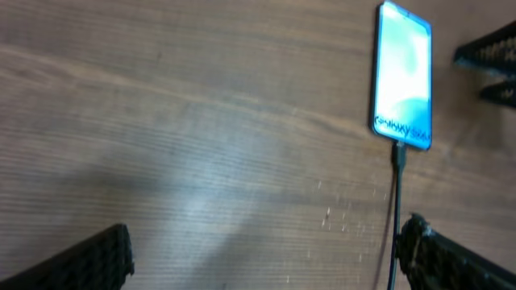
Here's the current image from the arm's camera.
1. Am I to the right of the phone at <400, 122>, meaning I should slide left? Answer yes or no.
No.
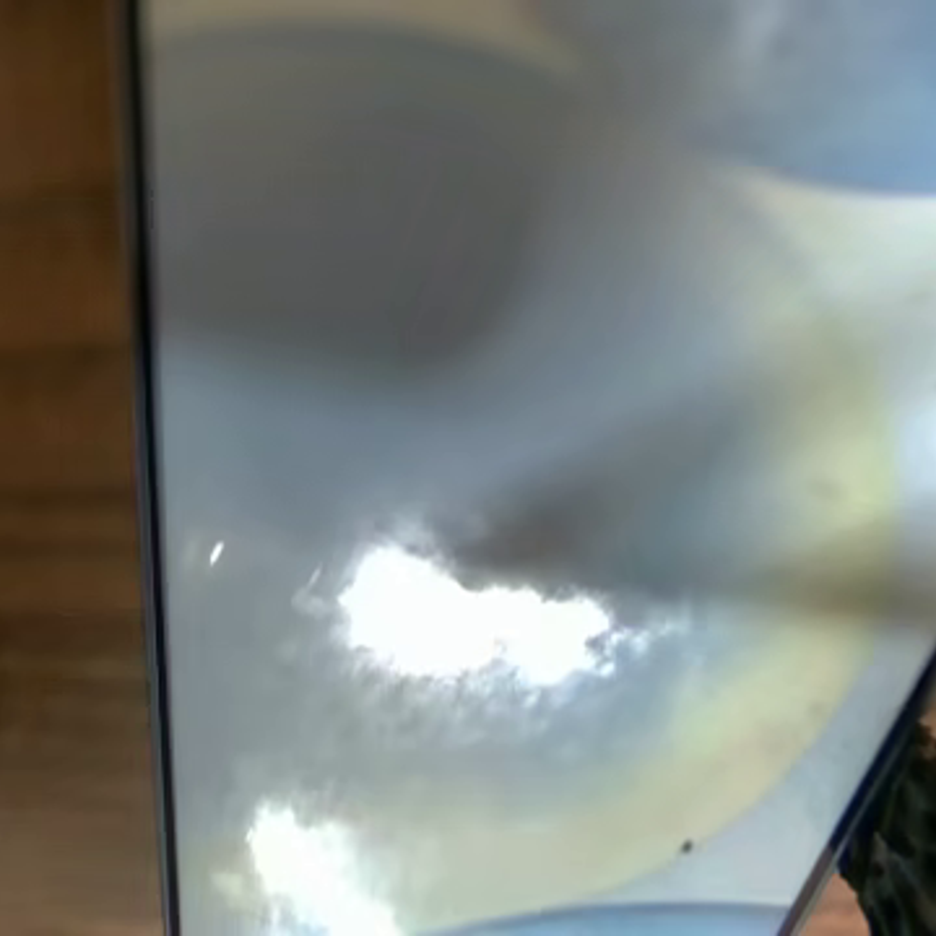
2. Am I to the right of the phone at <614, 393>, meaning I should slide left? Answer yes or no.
No.
